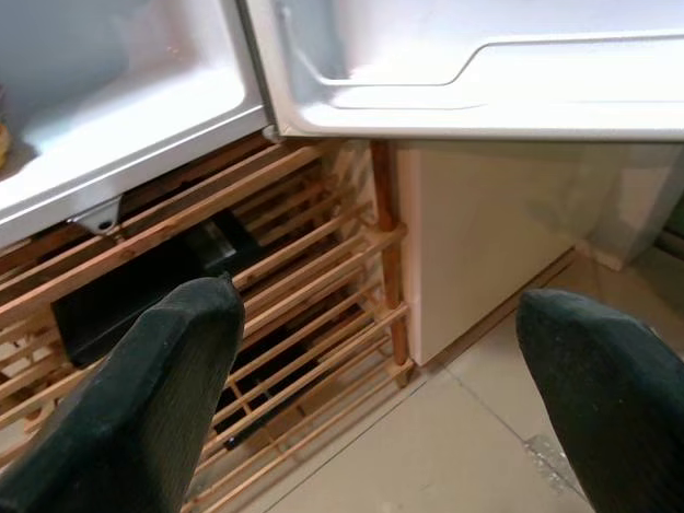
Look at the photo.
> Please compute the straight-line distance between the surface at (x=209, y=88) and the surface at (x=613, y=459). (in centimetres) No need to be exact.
Roughly 46 centimetres.
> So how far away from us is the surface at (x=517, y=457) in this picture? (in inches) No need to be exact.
32 inches or so.
